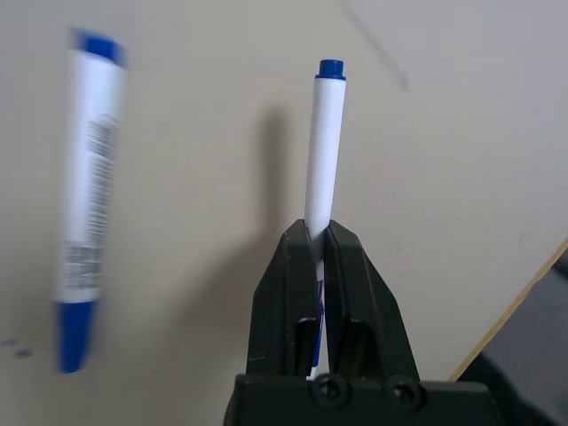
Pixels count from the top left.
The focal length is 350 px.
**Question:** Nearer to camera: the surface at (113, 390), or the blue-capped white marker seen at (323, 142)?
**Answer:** blue-capped white marker seen at (323, 142)

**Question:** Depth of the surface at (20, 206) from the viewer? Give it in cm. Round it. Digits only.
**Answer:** 14

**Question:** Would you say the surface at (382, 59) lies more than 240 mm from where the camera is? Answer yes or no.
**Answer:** no

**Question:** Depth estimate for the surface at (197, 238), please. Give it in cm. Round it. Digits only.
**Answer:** 15

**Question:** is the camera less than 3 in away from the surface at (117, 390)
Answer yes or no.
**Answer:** no

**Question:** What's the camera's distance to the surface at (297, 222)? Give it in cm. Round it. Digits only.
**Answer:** 12

